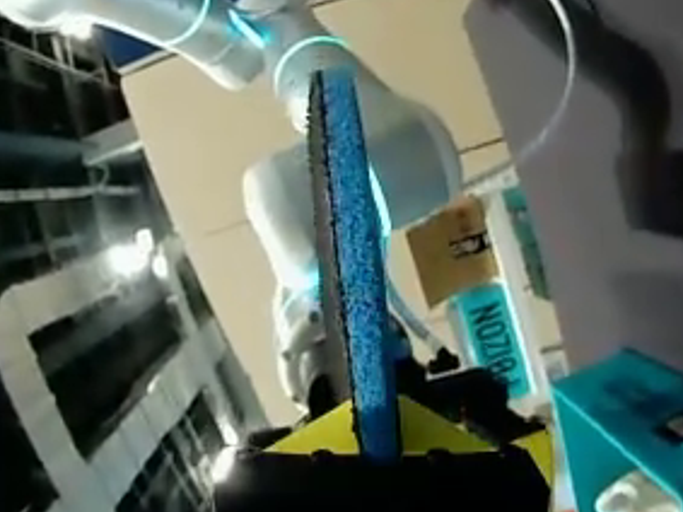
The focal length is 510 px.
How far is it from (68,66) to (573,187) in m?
7.92

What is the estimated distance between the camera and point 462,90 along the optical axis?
2093mm

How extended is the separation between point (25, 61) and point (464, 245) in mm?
6844

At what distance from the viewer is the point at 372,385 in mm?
92

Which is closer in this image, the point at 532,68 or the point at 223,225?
the point at 532,68

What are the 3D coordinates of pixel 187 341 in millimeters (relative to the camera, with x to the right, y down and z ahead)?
(-2479, 1400, 7880)

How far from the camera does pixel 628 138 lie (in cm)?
51.8

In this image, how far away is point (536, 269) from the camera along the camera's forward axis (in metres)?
1.78

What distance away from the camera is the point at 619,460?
71.4cm

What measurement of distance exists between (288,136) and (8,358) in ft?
14.61

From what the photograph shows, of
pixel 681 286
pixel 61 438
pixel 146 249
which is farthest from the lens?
pixel 146 249

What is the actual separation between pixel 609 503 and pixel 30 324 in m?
5.91

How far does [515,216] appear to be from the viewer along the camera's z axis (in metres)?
1.69

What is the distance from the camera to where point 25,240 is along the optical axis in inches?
207.36

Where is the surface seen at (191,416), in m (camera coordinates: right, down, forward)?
(-2.444, 2.628, 7.790)

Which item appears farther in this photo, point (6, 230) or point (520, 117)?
point (6, 230)

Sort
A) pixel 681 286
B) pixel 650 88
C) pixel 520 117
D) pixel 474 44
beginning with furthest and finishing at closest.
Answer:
pixel 474 44 → pixel 520 117 → pixel 681 286 → pixel 650 88

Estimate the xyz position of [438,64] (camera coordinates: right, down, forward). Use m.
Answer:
(0.411, -0.825, 2.064)

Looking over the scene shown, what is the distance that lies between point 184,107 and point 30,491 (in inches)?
179.37

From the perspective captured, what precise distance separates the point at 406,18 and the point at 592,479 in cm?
191.2

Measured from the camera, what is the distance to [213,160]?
6.949 feet

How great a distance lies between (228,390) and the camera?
8094 millimetres
